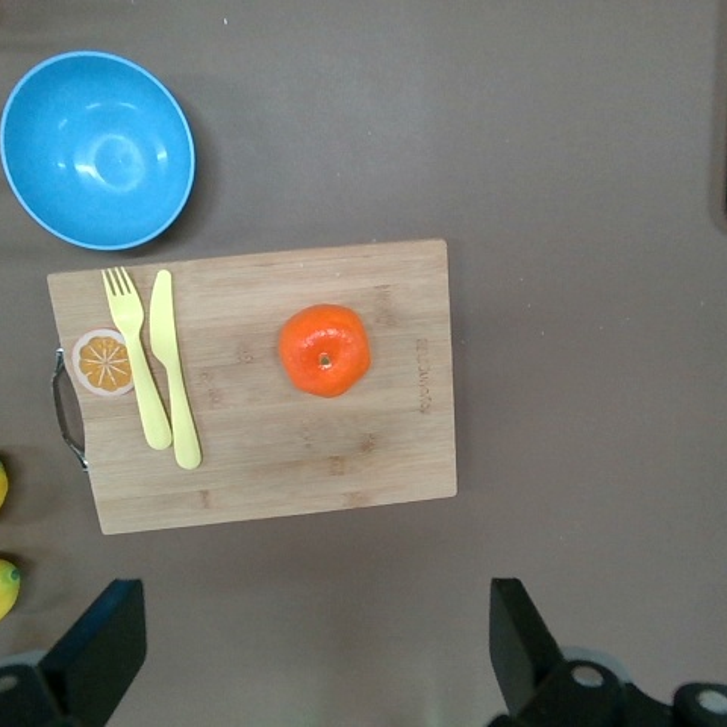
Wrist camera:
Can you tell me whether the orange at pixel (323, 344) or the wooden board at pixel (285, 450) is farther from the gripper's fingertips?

the wooden board

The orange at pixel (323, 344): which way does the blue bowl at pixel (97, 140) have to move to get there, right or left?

right

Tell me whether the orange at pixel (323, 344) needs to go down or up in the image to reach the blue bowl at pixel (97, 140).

up

